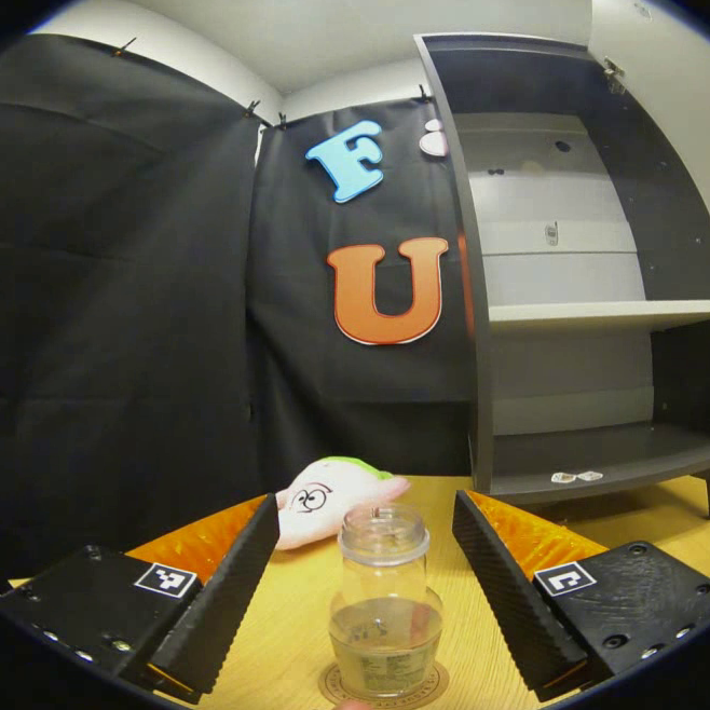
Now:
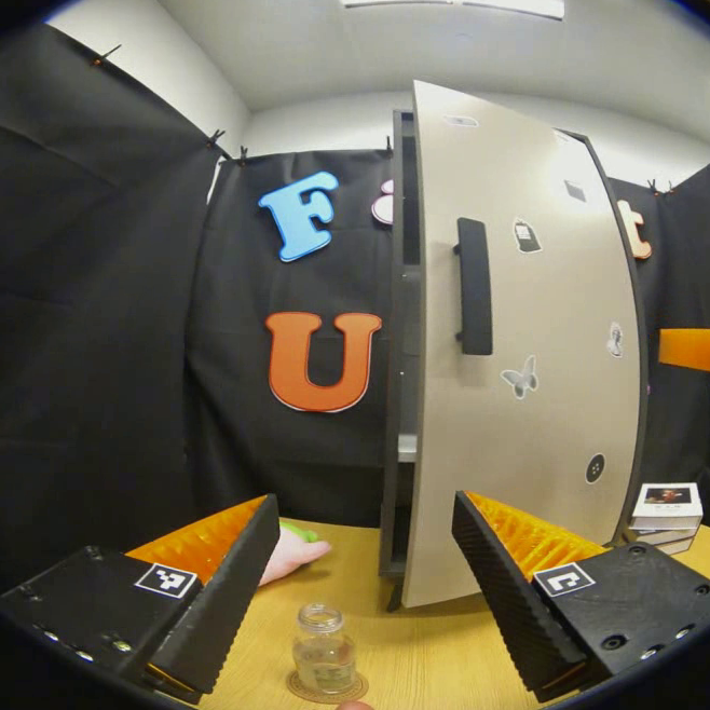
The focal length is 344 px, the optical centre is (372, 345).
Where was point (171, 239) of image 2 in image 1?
[221, 194]
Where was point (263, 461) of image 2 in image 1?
[334, 404]
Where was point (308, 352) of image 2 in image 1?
[373, 283]
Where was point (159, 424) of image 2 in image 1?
[220, 375]
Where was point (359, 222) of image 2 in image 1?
[409, 159]
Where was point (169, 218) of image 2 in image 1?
[217, 176]
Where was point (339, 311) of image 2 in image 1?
[402, 239]
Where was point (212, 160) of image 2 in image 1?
[252, 127]
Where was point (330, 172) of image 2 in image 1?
[372, 120]
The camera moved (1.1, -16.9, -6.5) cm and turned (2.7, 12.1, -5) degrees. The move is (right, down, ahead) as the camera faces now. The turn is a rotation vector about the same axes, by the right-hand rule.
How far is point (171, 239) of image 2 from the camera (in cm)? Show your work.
Match in image 1: (221, 194)
Lens distortion: too large to triangulate
Depth by eye ≈ 87.8 cm
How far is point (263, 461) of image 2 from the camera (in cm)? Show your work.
Match in image 1: (334, 404)
Lens distortion: too large to triangulate
Depth by eye ≈ 90.2 cm
